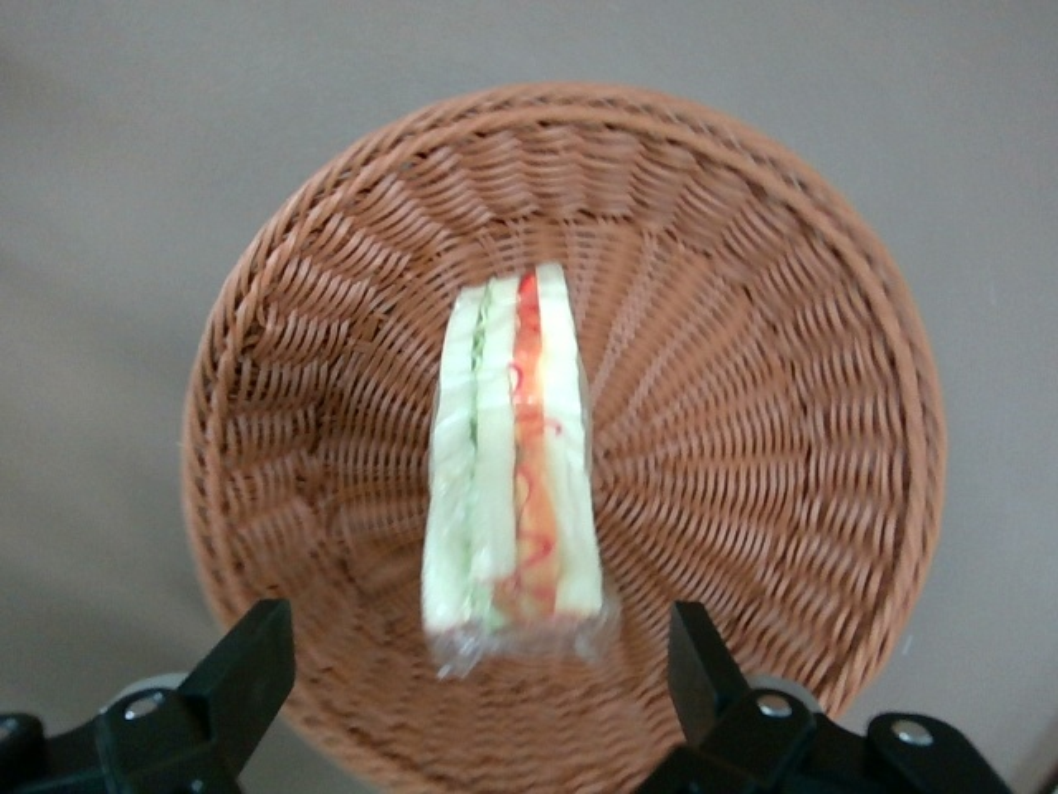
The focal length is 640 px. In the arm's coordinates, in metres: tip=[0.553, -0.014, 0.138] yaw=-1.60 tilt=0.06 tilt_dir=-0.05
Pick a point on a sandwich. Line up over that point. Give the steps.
Sandwich: pixel (508, 470)
Going straight down, the gripper lands at: (487, 599)
Gap right in the picture: about 0.005 m
Gap up in the picture: about 0.029 m
Picture right, in the arm's axes = (cos(yaw), sin(yaw)) = (cos(-1.60), sin(-1.60)) = (-0.029, -1.000)
Picture up, in the arm's axes = (-sin(yaw), cos(yaw)) = (1.000, -0.029)
Move = gap right * picture right + gap up * picture up = 0.005 * (-0.029, -1.000) + 0.029 * (1.000, -0.029) = (0.029, -0.006) m
Target = tip + move = (0.553, -0.014) + (0.029, -0.006) = (0.582, -0.020) m
Length of the move = sqrt(0.029^2 + (-0.006)^2) = 0.030 m
Lined up before the move (within 0.02 m)? 0.030 >= 0.02, so no
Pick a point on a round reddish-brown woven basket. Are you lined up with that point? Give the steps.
Round reddish-brown woven basket: pixel (761, 330)
Going straight down, the gripper lands at: (487, 599)
Gap right in the picture: about 0.113 m
Gap up in the picture: about 0.071 m
Picture right, in the arm's axes = (cos(yaw), sin(yaw)) = (cos(-1.60), sin(-1.60)) = (-0.029, -1.000)
Picture up, in the arm's axes = (-sin(yaw), cos(yaw)) = (1.000, -0.029)
Move = gap right * picture right + gap up * picture up = 0.113 * (-0.029, -1.000) + 0.071 * (1.000, -0.029) = (0.068, -0.115) m
Target = tip + move = (0.553, -0.014) + (0.068, -0.115) = (0.621, -0.129) m
Length of the move = sqrt(0.068^2 + (-0.115)^2) = 0.134 m
Lined up (within 0.02 m)? 0.134 >= 0.02, so no
